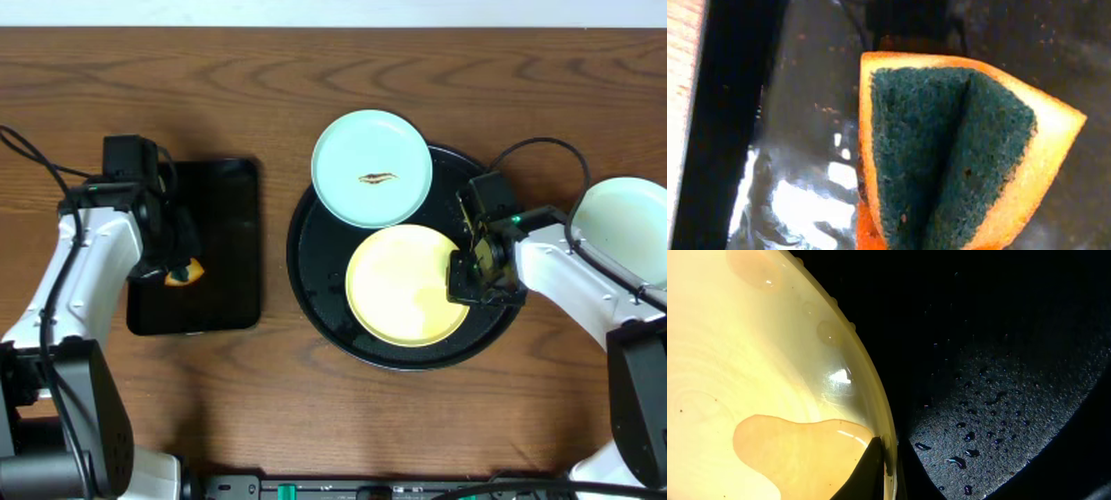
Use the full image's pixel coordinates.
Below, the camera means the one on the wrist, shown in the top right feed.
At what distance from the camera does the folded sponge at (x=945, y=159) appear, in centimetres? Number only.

8.8

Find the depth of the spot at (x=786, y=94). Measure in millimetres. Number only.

142

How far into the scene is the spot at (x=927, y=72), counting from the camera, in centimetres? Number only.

8.9

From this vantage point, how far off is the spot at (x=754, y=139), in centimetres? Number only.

14.7

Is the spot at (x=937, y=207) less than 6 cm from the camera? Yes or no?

no

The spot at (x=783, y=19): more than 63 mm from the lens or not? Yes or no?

yes

